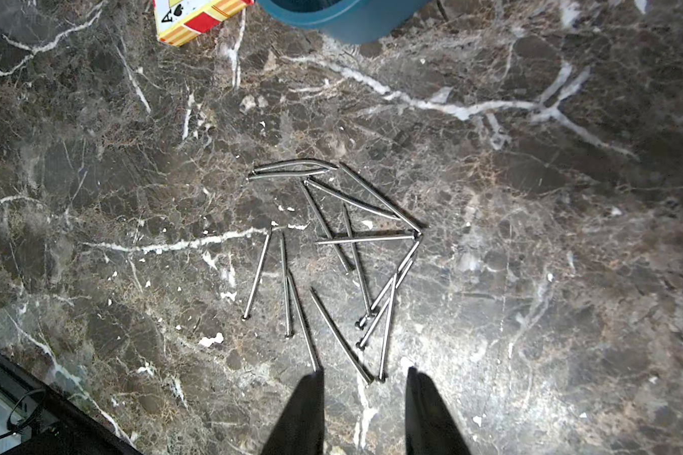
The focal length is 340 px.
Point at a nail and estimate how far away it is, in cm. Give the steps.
Pixel: (245, 317)
Edges: (245, 320), (271, 229)
Size in pixels = sqrt((271 - 245)^2 + (320 - 229)^2) = 95 px
Actual size ≈ 7.6 cm
Distance = focal length * actual size / size in pixels = 340 * 7.6 / 95 = 27.2 cm
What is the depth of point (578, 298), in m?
0.180
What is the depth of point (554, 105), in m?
0.183
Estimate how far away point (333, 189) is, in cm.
24.2
